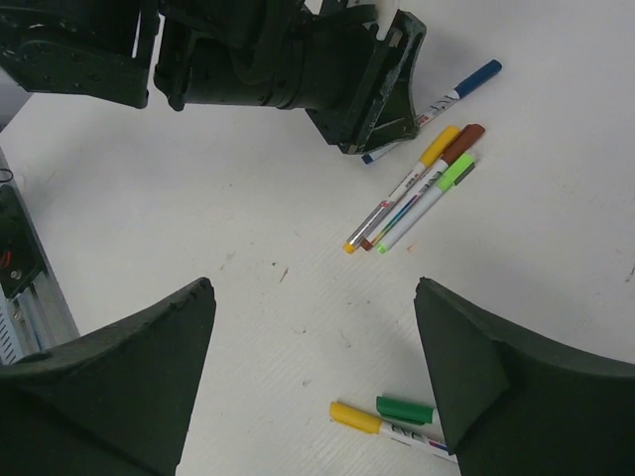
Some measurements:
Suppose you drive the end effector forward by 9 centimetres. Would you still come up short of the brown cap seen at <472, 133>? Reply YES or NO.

YES

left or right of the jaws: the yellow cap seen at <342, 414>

In the photo, the yellow cap seen at <342, 414> is found to the right of the gripper.

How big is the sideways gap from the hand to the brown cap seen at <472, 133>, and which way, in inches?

Relative to the jaws, the side-to-side position of the brown cap seen at <472, 133> is 5.1 inches right.

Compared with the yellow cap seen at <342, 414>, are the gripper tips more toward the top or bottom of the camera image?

The gripper tips are nearer the top of the camera image than the yellow cap seen at <342, 414>.

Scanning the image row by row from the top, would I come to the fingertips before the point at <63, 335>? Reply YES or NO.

YES.

